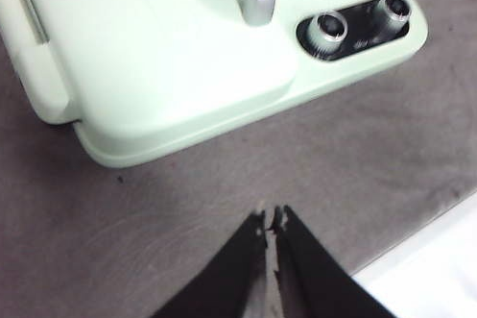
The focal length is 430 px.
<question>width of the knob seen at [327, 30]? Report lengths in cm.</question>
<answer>Around 3.3 cm, I'd say.</answer>
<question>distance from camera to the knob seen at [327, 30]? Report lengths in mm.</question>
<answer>Roughly 386 mm.</answer>
